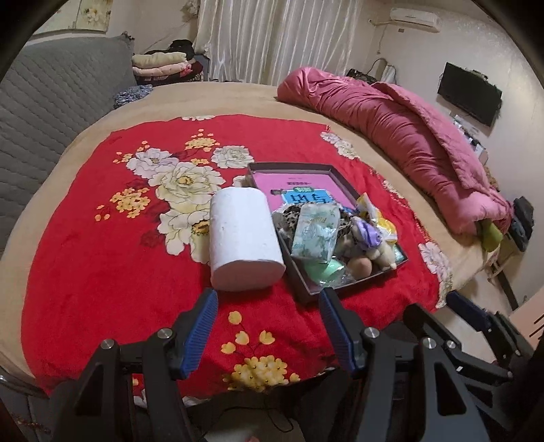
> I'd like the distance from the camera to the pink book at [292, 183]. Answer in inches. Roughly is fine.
18
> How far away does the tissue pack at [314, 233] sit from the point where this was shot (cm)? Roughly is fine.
26
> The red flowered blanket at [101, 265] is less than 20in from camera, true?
Yes.
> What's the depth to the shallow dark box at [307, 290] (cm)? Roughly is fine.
25
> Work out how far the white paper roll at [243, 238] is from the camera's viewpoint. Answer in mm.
236
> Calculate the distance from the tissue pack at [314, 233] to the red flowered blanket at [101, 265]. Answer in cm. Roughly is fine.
32
